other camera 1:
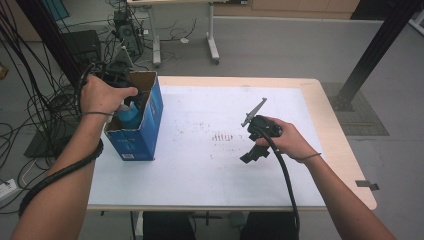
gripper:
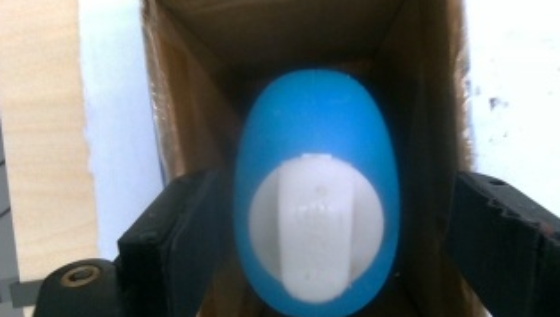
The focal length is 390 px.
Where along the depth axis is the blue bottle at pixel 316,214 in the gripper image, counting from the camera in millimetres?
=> 86 mm
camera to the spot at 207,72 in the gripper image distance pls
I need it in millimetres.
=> 179 mm
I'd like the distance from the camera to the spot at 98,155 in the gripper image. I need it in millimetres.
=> 312 mm
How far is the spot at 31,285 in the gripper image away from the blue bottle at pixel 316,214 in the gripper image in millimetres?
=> 340 mm
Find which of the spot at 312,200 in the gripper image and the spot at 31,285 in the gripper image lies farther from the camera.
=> The spot at 31,285 in the gripper image
